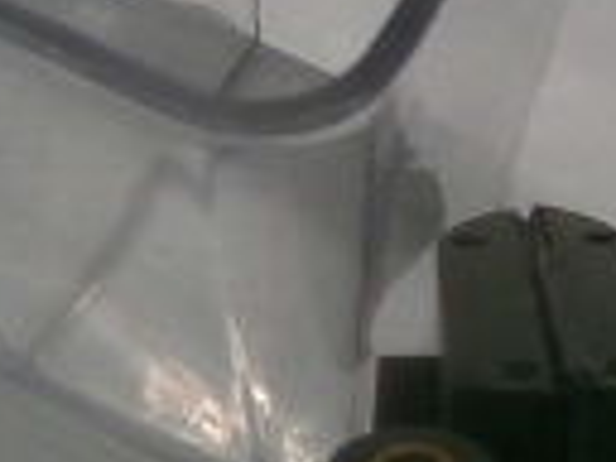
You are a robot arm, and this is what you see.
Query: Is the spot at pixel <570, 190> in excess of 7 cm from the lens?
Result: yes
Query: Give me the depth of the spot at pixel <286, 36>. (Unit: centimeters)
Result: 16.1 cm
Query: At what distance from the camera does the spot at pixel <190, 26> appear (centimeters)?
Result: 16.3 cm
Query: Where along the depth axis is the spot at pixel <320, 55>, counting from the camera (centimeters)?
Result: 16.0 cm
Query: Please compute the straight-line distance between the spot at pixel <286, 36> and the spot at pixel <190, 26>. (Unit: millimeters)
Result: 15 mm
